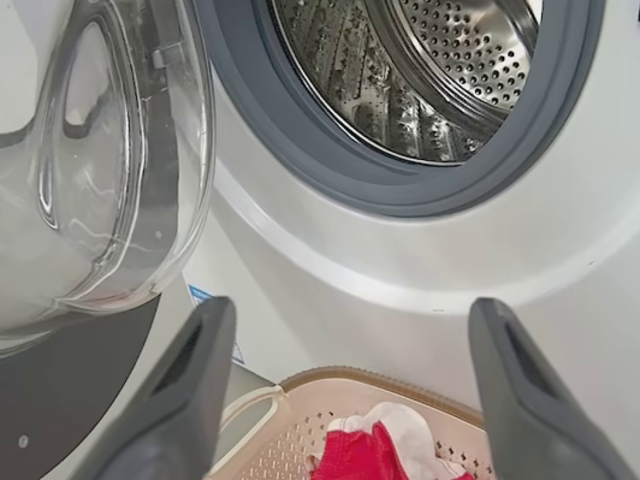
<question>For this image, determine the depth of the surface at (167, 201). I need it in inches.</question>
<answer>About 14.9in from the camera.</answer>
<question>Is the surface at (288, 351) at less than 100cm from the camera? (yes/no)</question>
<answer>yes</answer>
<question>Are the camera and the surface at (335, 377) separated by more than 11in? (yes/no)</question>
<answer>yes</answer>
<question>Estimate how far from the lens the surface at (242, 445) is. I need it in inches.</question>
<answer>Depth: 21.2in.</answer>
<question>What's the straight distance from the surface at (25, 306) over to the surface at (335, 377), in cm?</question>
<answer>Just about 32.4cm.</answer>
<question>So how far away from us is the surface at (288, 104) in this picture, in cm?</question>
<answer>About 56.6cm.</answer>
